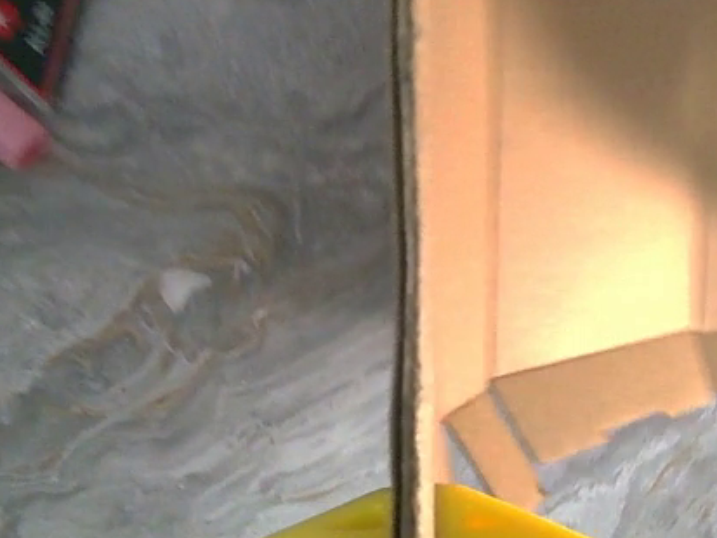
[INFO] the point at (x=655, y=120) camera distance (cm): 31
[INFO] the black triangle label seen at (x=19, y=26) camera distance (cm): 30
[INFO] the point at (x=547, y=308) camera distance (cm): 29
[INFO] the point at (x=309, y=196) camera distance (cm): 31
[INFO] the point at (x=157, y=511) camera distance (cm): 31
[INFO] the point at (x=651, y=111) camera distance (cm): 31
